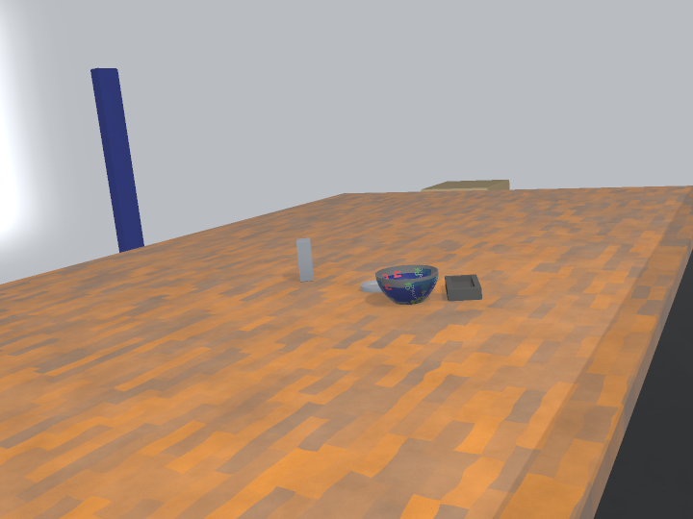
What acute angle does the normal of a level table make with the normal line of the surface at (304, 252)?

90°.

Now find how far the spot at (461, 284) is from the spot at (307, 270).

26.2 cm.

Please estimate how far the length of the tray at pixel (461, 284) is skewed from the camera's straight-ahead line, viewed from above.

7°.

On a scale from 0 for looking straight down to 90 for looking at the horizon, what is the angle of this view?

78°.

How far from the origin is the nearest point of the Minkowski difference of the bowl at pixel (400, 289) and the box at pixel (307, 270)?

17.2 cm.

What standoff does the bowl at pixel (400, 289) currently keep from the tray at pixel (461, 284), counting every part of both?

1.5 cm.

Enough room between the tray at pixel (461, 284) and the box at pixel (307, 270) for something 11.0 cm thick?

Yes.

